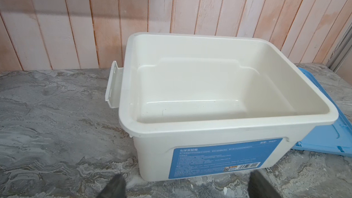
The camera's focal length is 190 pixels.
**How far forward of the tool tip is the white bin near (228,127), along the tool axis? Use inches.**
4.7 in from the fingertips.

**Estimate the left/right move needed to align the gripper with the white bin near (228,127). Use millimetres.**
Best guess: 55 mm right.

